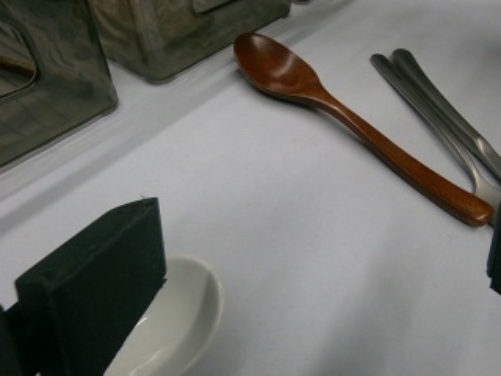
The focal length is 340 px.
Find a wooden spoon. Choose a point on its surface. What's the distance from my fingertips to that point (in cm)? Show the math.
Where the fingertips would meet: pixel (324, 210), depth ≈ 11.4 cm
Wooden spoon: pixel (276, 71), depth ≈ 20.9 cm
Forward = object depth - fingertip depth = 20.9 - 11.4 = 9.5 cm
Right of the fingertips ≈ -2.2 cm
Down from the fingertips ≈ -7.9 cm
Total distance = √(forward² + right² + down²) = √(9.5² + (-2.2)² + (-7.9)²) = 12.5 cm
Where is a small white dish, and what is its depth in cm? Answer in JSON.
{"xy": [168, 340], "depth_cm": 11.8}
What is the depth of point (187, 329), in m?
0.121
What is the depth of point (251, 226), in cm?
15.1
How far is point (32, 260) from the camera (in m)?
0.131
